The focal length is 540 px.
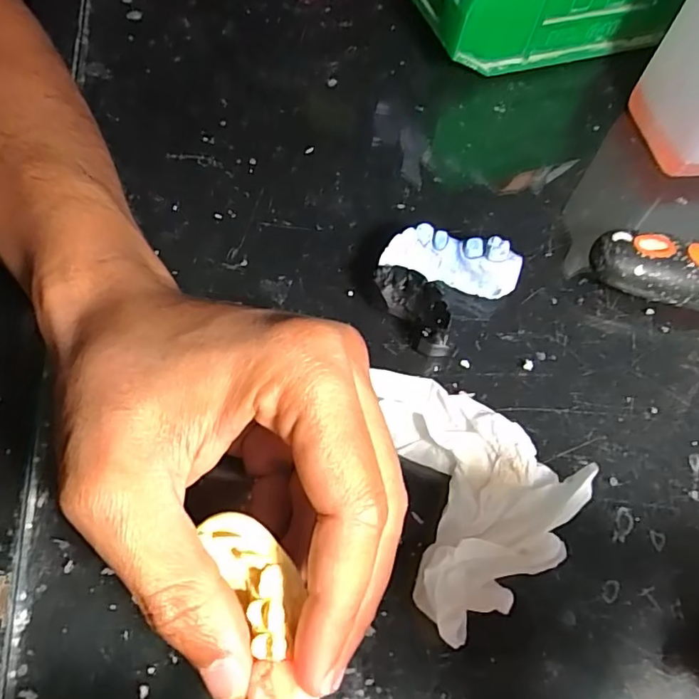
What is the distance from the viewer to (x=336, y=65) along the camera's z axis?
330 mm

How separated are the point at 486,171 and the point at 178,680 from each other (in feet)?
1.209

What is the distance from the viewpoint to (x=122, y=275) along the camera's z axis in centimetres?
17.5

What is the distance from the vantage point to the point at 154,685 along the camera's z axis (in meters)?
0.173

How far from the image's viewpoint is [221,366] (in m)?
0.142

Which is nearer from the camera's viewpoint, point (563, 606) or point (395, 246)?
point (563, 606)

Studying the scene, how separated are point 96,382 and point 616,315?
0.734ft

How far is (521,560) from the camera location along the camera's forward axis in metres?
0.179

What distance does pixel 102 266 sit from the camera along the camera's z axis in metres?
0.175

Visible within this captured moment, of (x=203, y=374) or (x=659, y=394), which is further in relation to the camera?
(x=659, y=394)

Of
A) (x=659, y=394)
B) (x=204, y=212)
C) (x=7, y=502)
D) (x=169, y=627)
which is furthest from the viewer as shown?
(x=204, y=212)

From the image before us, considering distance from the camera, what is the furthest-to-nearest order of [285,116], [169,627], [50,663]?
1. [285,116]
2. [50,663]
3. [169,627]

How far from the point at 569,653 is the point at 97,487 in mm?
165

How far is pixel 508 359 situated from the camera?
0.239 m

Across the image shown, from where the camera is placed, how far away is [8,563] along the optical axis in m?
0.190

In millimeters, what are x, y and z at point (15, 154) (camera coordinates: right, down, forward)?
(-122, -71, 196)

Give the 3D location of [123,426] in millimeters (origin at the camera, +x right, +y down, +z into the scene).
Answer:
(-58, 20, 139)

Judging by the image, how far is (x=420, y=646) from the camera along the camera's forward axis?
0.183 m

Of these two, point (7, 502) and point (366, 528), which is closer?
point (366, 528)

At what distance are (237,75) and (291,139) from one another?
0.068m

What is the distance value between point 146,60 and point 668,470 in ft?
1.155

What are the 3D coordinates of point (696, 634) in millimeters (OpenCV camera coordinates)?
(122, 101, 189)

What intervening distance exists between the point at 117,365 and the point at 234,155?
176 millimetres
